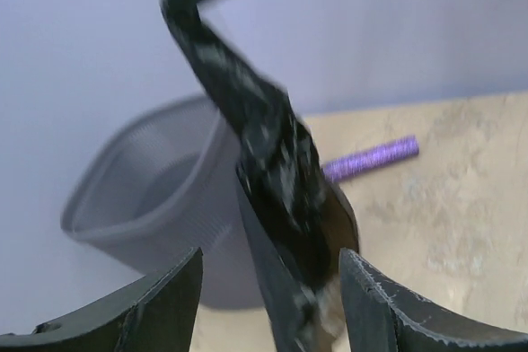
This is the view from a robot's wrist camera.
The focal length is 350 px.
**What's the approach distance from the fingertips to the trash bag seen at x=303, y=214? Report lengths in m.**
About 0.061 metres.

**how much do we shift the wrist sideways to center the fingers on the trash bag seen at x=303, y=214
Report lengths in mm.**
My estimate is 18 millimetres to the right.

